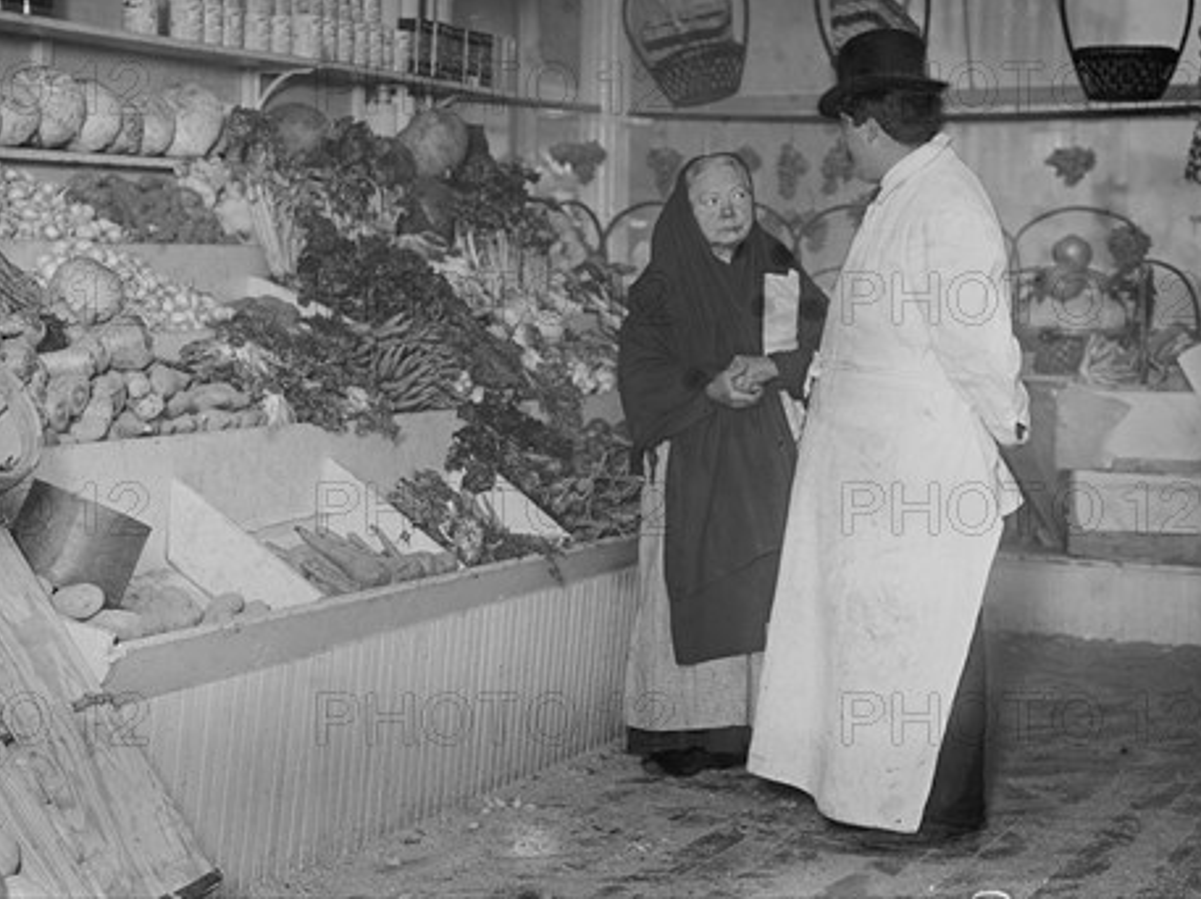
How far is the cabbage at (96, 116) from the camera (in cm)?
677.0
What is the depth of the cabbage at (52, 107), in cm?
660.2
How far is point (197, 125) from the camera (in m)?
7.246
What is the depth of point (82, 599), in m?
5.020
